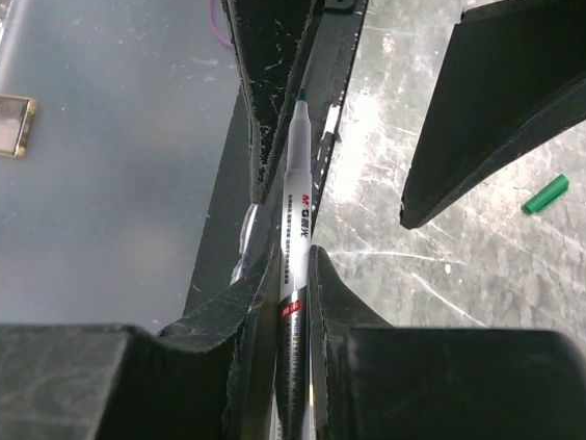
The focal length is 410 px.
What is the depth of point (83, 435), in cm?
3.0
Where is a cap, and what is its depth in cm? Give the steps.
Pixel: (544, 195)
Endpoints: (526, 213), (567, 179)
Apparent size = √((567 − 526)² + (213 − 179)²) = 53 px
Real size ≈ 4.6 cm
Distance = focal length × real size / apparent size = 410 × 4.6 / 53 = 35.6 cm
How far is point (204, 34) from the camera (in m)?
0.480
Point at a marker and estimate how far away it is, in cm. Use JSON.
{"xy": [296, 200], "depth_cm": 14.1}
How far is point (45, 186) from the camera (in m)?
0.509
